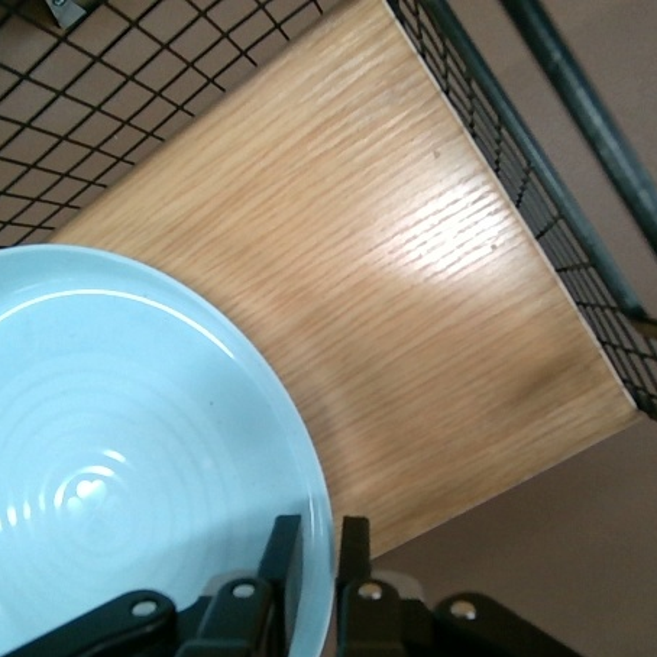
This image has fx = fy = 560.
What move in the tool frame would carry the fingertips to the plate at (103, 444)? 78 mm to the left, 23 mm up, 32 mm forward
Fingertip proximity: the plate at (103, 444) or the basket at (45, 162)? plate
